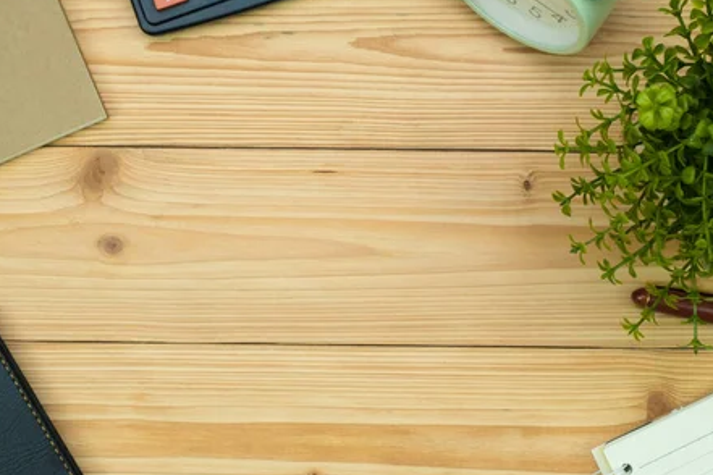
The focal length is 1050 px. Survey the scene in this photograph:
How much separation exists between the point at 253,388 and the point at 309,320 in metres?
0.06

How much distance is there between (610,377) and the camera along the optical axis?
0.74 meters

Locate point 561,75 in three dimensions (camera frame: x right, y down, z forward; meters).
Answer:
(0.14, -0.11, 0.73)

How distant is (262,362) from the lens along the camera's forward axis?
736 mm

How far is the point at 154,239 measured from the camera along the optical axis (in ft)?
2.41

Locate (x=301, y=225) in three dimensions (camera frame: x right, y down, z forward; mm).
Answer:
(-39, -8, 737)

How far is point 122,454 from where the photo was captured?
73cm

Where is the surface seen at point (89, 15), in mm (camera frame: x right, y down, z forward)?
(-186, -155, 731)

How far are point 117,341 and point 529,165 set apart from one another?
1.03 feet

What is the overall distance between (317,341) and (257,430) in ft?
0.25

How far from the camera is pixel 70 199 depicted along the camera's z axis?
2.41 feet

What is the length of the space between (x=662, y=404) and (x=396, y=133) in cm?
27

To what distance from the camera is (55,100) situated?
72 centimetres

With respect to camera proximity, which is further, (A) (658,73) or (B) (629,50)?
(B) (629,50)

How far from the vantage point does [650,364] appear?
742 millimetres

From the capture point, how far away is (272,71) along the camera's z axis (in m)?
0.74

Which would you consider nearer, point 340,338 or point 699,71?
point 699,71

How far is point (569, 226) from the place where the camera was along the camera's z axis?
2.41ft

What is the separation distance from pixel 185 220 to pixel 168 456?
166 millimetres

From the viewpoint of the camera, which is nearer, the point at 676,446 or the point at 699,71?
the point at 699,71

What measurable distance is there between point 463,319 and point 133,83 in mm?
283
